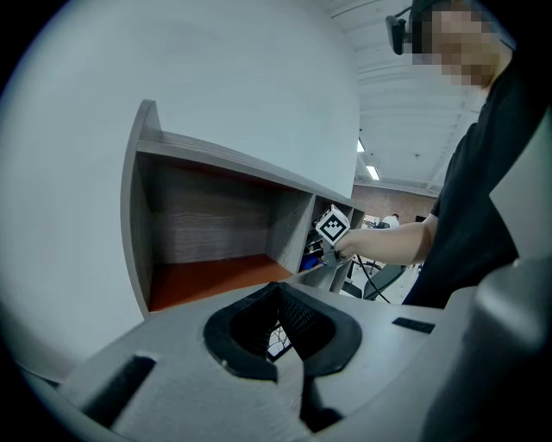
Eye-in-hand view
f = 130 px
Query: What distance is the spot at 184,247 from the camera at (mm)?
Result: 247 millimetres.
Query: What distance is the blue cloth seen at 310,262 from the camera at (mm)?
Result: 381 millimetres.
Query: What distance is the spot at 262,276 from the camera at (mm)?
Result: 284 millimetres.
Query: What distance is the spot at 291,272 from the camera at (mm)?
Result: 325 millimetres.
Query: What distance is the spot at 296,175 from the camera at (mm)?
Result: 419 millimetres.
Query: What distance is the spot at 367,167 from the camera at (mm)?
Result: 3097 millimetres.
